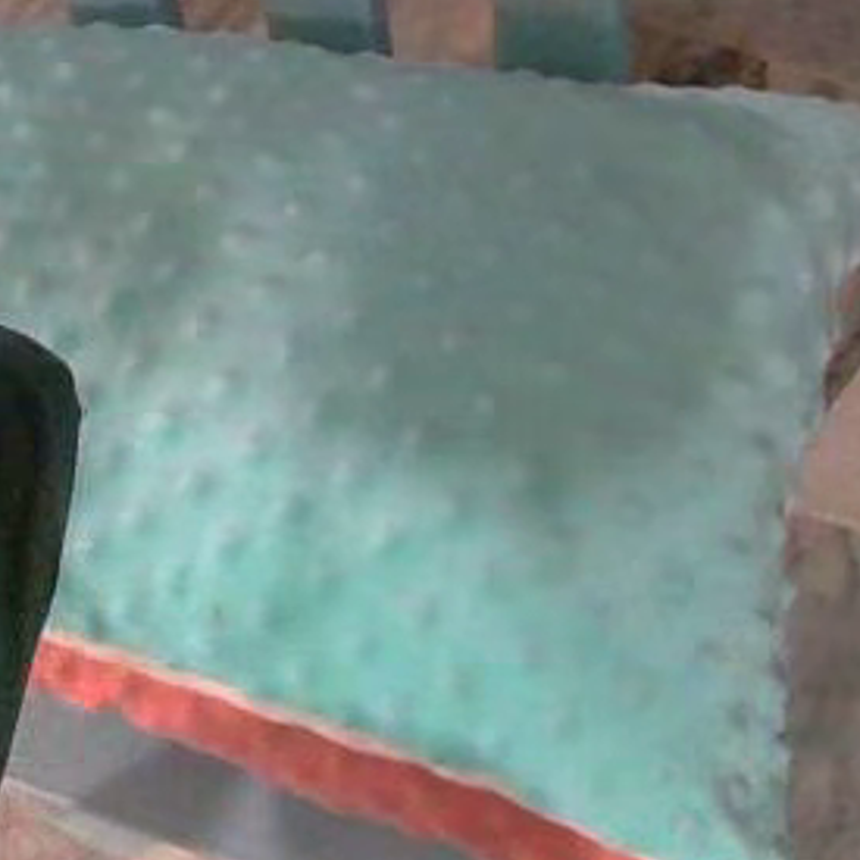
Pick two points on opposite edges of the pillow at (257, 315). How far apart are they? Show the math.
Physical span ≈ 22.8 cm
Opposite edges: (121, 709), (347, 59)
Apparent span = √((347 − 121)² + (709 − 59)²) = 688 px
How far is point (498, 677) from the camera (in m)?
0.32
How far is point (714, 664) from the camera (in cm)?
31.2
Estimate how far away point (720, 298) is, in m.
0.35
